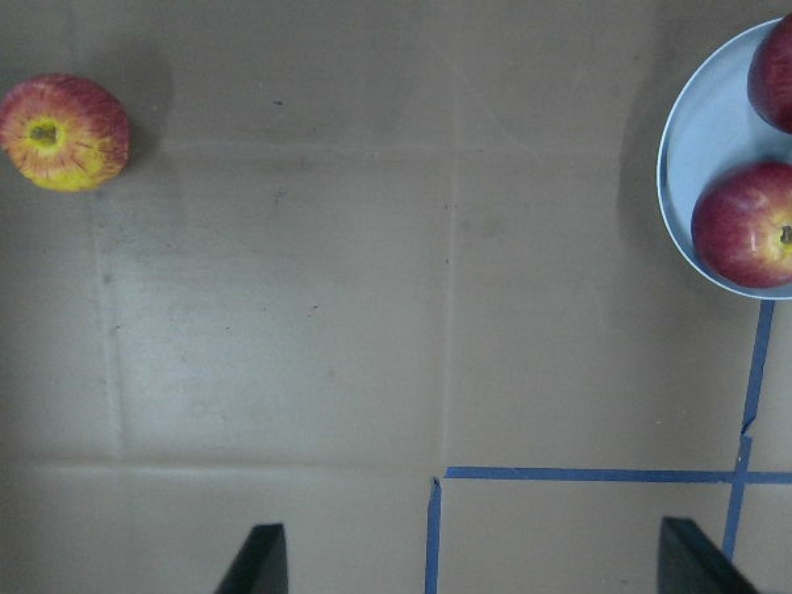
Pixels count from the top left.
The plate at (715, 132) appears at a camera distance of 408 millimeters.
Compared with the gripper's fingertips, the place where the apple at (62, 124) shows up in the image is higher.
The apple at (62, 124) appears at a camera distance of 353 millimeters.
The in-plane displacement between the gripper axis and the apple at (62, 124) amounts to 223 millimeters to the left and 149 millimeters up.
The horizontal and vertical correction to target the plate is 181 millimeters to the right and 155 millimeters up.
